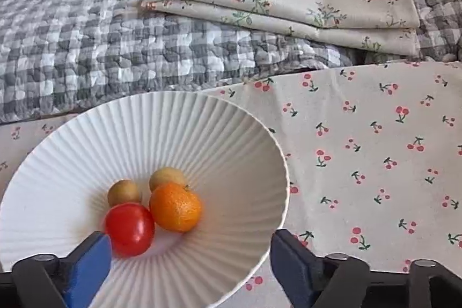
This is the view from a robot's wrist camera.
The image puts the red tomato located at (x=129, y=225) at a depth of two hundred sixty-six millimetres.
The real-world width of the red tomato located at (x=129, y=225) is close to thirty-five millimetres.
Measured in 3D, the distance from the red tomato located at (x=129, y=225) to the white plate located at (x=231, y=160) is ninety-one millimetres.
